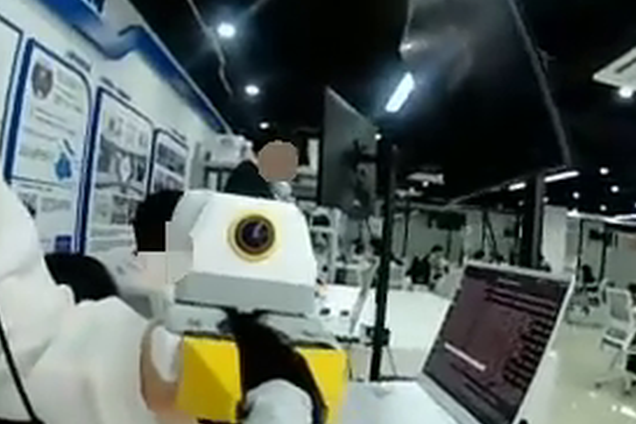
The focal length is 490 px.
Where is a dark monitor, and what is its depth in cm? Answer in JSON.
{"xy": [350, 138], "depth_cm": 154.1}
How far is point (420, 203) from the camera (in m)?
4.984
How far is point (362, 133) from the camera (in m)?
1.631
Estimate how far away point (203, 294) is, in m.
0.260
